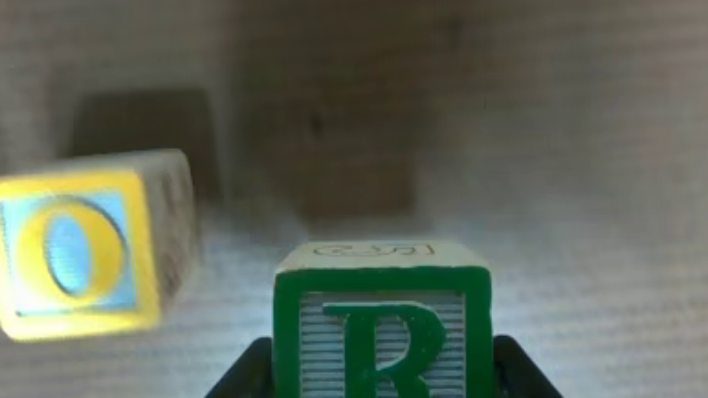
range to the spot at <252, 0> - 5.1 in
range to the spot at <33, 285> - 4.3 in
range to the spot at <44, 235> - 4.3 in
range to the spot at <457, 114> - 5.3 in
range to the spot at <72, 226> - 4.3 in
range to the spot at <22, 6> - 5.1 in
